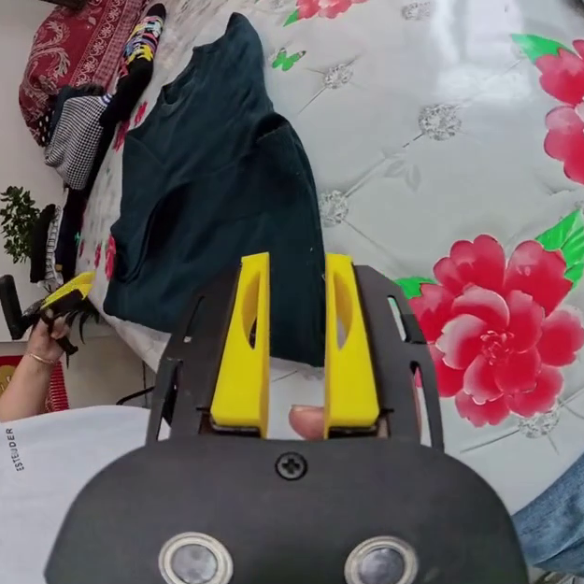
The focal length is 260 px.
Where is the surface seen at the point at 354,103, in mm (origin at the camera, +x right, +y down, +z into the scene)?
(56, -160, 185)

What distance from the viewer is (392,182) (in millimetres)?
173

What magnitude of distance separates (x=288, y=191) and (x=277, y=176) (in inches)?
0.78

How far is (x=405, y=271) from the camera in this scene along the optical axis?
0.17 m

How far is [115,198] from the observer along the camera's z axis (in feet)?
1.81

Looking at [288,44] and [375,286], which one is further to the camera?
[288,44]

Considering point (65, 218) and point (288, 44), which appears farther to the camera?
point (65, 218)

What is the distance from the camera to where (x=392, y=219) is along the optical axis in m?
0.18

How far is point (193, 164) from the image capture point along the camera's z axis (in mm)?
303

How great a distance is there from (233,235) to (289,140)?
0.359 feet

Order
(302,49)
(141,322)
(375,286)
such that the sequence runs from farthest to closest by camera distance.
1. (141,322)
2. (302,49)
3. (375,286)

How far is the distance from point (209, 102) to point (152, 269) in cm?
25.1

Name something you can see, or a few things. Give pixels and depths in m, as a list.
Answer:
- shirt (215, 179): 0.274 m

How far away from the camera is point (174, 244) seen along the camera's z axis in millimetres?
319

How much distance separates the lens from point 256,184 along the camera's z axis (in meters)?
0.24

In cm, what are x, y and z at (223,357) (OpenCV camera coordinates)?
(-2.0, 2.0, 7.5)

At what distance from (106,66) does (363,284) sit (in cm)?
174.6

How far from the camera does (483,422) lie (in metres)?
0.14
